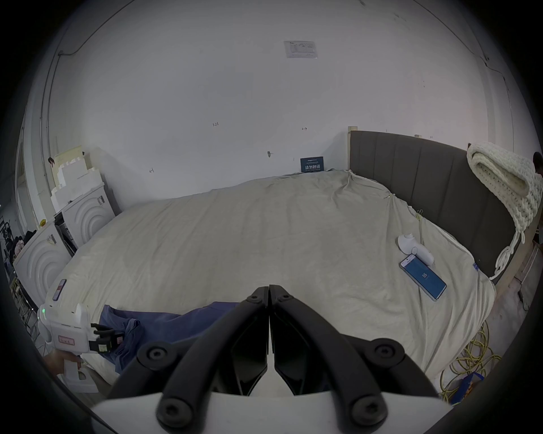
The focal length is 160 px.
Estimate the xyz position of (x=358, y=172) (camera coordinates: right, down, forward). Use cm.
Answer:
(56.0, -29.1, 92.0)

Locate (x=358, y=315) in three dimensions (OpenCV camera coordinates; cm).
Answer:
(17.8, 20.3, 25.9)

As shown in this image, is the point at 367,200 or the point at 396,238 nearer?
the point at 396,238

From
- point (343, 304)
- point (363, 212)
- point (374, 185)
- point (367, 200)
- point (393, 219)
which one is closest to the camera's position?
point (343, 304)

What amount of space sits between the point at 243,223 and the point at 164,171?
0.973m

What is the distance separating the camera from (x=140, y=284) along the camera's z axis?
0.376 meters

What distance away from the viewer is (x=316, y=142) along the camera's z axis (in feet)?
3.511

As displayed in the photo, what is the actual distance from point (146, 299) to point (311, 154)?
124.3 centimetres

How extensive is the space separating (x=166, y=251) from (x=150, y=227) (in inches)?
13.05

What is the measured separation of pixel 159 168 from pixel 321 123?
4.311ft

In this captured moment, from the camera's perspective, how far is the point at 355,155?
0.922 m

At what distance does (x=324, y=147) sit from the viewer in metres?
1.089

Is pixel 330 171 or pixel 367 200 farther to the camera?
pixel 330 171

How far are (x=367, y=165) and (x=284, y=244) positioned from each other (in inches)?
28.63

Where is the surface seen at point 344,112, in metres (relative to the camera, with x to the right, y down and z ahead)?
(0.539, -0.781, 0.954)

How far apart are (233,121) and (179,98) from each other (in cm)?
47.6

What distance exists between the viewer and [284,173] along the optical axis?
1175mm

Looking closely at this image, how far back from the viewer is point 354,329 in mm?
238

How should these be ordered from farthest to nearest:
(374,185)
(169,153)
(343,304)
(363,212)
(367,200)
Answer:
(169,153)
(374,185)
(367,200)
(363,212)
(343,304)

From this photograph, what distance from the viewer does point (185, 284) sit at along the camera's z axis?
382mm

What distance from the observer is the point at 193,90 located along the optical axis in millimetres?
815

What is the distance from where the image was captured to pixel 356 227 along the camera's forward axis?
49.2cm
